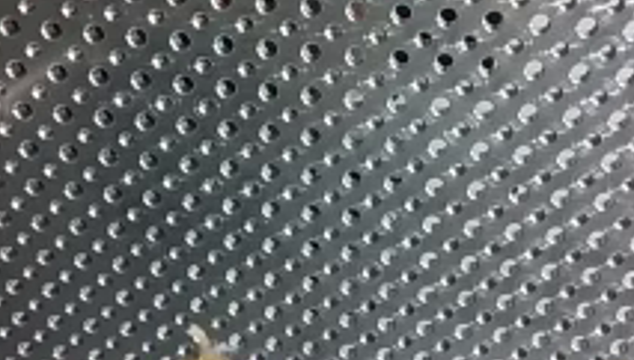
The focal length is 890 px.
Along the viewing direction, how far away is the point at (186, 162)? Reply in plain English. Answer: Roughly 440 mm.
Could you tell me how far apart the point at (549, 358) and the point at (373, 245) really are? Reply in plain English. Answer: The distance is about 107 mm.
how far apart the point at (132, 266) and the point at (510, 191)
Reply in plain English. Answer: Just about 195 mm.
